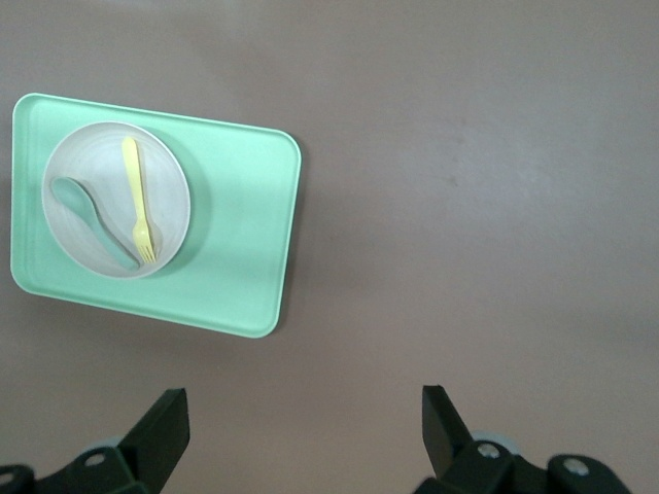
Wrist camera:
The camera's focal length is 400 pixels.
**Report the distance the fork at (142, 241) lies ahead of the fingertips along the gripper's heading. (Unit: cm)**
About 36.0 cm along the axis.

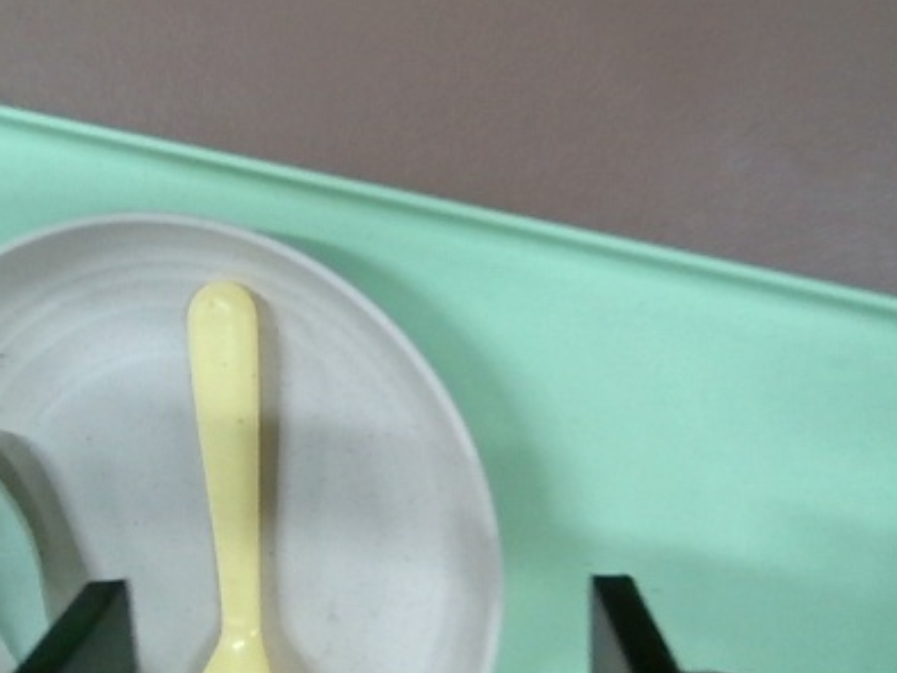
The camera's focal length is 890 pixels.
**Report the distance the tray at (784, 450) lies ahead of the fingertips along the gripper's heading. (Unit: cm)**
About 8.4 cm along the axis.

